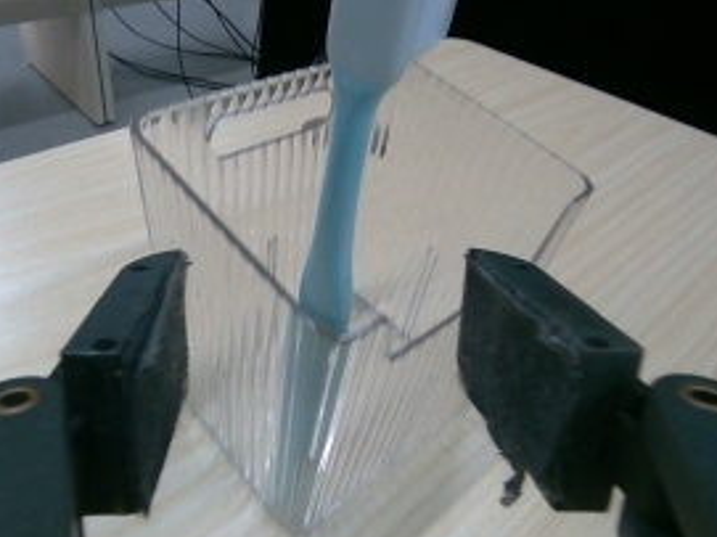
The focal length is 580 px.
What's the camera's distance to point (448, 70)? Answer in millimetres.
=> 505 mm.
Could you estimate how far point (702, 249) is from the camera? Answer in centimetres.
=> 35 cm.
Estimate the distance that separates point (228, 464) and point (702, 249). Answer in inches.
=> 12 in.
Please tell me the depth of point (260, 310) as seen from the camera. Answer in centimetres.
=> 13 cm.
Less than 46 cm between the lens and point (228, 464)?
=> Yes.
